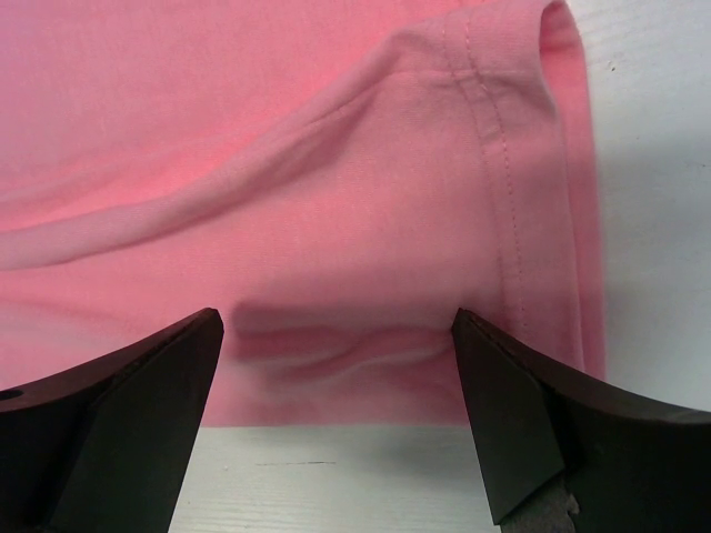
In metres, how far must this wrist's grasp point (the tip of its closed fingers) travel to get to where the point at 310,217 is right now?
0.037

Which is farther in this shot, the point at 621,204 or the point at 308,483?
the point at 308,483

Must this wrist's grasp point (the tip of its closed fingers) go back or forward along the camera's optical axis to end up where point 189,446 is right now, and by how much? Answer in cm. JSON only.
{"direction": "back", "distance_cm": 2.6}

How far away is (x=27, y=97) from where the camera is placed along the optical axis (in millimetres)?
165

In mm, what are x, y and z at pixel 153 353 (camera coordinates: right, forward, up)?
(-47, 101, -19)

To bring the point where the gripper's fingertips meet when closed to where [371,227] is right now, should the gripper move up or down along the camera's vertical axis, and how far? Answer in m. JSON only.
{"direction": "up", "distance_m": 0.032}

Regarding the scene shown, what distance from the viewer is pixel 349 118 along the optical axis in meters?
0.139

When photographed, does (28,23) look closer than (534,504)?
No

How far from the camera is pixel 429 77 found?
12.9 centimetres

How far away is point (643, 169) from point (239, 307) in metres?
0.143

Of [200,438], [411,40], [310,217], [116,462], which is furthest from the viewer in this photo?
[200,438]

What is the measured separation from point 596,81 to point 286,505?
202 millimetres

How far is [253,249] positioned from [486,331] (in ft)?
0.287

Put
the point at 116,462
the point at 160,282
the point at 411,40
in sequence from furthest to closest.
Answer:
the point at 160,282 → the point at 411,40 → the point at 116,462

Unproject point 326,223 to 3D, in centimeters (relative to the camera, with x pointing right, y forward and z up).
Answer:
(-1.0, 15.1, 1.7)

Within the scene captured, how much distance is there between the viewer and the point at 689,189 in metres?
0.122

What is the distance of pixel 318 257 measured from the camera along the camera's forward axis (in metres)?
0.155

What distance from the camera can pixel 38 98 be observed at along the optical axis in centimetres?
16.4

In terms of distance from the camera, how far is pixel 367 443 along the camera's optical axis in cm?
17.6

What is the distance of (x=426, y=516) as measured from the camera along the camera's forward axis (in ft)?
0.587

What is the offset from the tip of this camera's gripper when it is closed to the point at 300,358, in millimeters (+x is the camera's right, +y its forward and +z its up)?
(-15, 20, -17)

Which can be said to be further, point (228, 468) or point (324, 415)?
point (228, 468)

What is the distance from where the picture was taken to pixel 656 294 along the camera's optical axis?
13.2 centimetres

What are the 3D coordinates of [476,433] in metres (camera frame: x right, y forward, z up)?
(0.035, 0.128, -0.047)

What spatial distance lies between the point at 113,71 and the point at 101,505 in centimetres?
14.2

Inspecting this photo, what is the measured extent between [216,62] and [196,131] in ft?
0.079

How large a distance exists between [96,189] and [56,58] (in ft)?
0.157
